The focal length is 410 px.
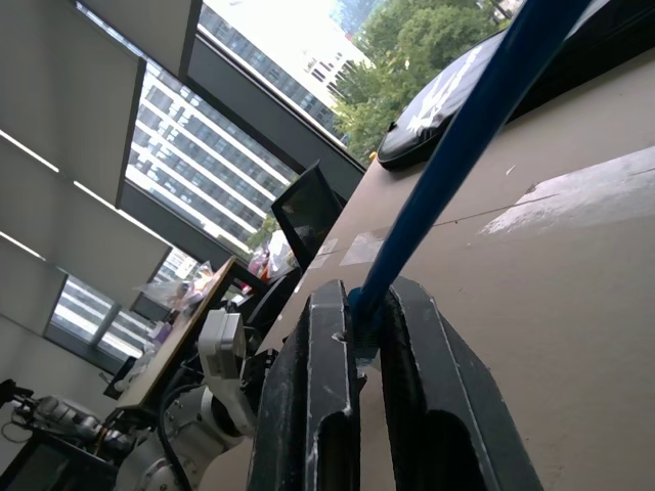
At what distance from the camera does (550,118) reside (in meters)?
0.364

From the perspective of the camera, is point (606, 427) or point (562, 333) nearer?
point (606, 427)

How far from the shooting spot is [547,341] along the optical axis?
8.67 inches

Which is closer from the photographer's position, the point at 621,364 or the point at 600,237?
the point at 621,364

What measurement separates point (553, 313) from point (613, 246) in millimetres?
49

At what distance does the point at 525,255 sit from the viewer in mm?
274

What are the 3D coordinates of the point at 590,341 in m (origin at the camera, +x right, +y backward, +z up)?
(0.134, -0.200, -0.048)

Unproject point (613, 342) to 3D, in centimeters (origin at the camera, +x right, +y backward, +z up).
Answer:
(13.8, -19.0, -4.6)

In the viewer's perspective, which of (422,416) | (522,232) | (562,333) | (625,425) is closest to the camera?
(422,416)

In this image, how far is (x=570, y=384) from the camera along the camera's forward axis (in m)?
0.194

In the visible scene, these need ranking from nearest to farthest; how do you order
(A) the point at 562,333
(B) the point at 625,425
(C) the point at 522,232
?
1. (B) the point at 625,425
2. (A) the point at 562,333
3. (C) the point at 522,232

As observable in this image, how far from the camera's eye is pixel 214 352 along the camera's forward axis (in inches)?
12.71

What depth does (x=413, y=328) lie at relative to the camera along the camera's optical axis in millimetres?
73

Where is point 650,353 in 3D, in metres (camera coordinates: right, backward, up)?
(0.142, -0.173, -0.047)

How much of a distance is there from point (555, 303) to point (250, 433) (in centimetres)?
25.3

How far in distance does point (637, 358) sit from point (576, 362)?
0.027 m

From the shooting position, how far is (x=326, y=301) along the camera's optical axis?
8.2 centimetres

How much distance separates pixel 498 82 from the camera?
5.4 cm

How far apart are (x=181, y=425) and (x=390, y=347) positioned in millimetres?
345

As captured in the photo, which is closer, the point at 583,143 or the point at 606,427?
the point at 606,427

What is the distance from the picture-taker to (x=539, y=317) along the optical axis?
23.4cm

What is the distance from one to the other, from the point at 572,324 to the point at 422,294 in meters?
0.174

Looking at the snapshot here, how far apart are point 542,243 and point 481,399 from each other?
0.241m
